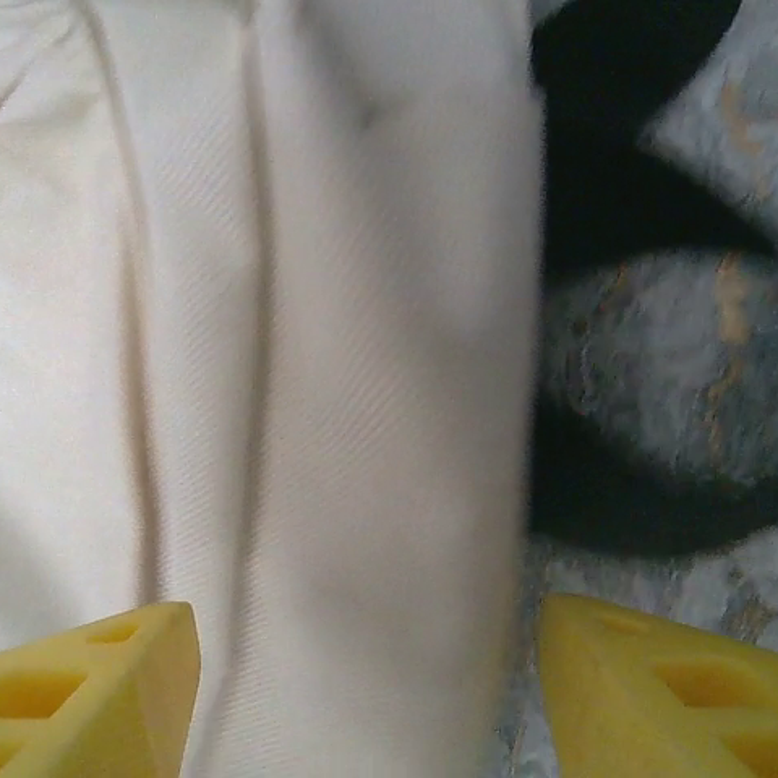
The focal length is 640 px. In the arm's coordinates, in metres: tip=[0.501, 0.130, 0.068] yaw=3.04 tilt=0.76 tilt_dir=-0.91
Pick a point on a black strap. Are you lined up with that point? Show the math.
Black strap: at (618, 98)
Going straight down, the gripper lands at: (434, 597)
Gap right in the image ≈ 0.031 m
Gap up in the image ≈ 0.092 m
Image right, in the arm's axes = (cos(yaw), sin(yaw)) = (cos(3.04), sin(3.04)) = (-0.995, 0.101)
Image up, in the arm's axes = (-sin(yaw), cos(yaw)) = (-0.101, -0.995)
Move = gap right × image right + gap up × image up = 0.031 × (-0.995, 0.101) + 0.092 × (-0.101, -0.995) = (-0.040, -0.088) m
Goal = tip + move = (0.501, 0.130) + (-0.040, -0.088) = (0.461, 0.042) m
Length of the move = √((-0.040)² + (-0.088)²) = 0.097 m
Lined up (within 0.02 m)? 0.097 ≥ 0.02, so no
